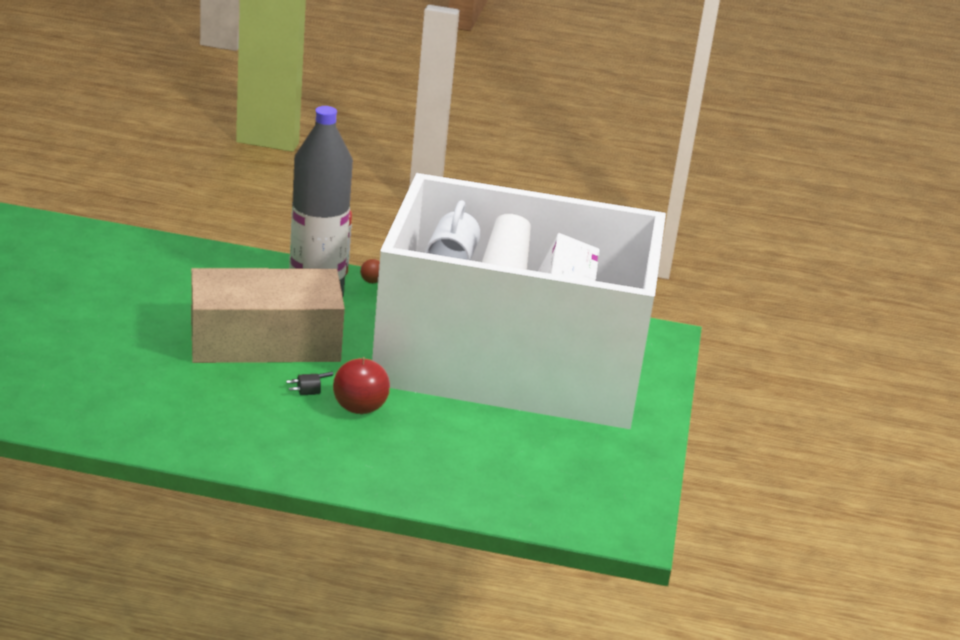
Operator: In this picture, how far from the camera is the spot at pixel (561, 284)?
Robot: 220 centimetres.
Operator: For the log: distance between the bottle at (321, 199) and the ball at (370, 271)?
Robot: 19 centimetres.
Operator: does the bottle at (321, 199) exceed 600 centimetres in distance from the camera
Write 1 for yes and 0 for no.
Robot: 0
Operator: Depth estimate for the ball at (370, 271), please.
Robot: 256 centimetres.
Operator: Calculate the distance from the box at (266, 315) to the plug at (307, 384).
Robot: 12 centimetres.
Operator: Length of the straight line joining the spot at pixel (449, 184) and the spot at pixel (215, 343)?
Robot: 42 centimetres.
